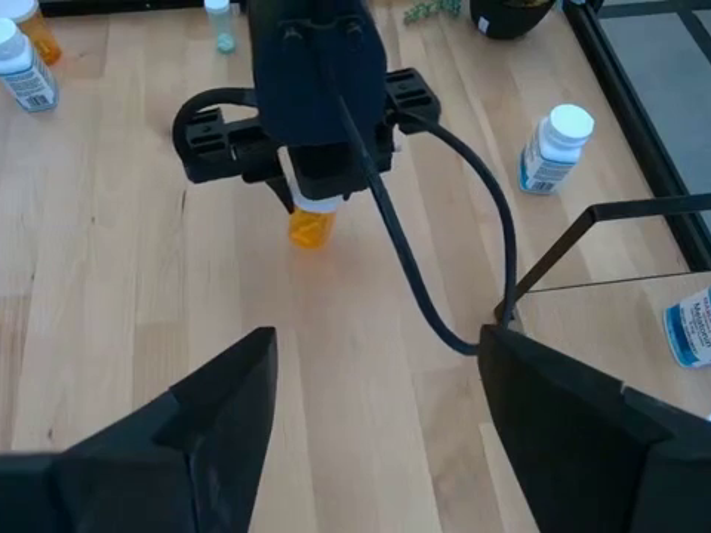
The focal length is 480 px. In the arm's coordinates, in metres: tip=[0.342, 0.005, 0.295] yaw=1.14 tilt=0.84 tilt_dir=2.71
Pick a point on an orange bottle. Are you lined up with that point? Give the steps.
Orange bottle: at (311, 225)
Where the gripper would land, going straight down: (348, 462)
Gap right in the image ~ -0.032 m
Gap up in the image ~ 0.187 m
Image right, in the arm's axes = (cos(yaw), sin(yaw)) = (cos(1.14), sin(1.14)) = (0.418, 0.909)
Image up, in the arm's axes = (-sin(yaw), cos(yaw)) = (-0.909, 0.418)
Move = gap right * image right + gap up * image up = -0.032 * (0.418, 0.909) + 0.187 * (-0.909, 0.418) = (-0.183, 0.049) m
New position = tip + move = (0.342, 0.005) + (-0.183, 0.049) = (0.159, 0.054) m
Distance to move = sqrt((-0.183)**2 + 0.049**2) = 0.189 m
Lined up (within 0.02 m)? 0.189 >= 0.02, so no
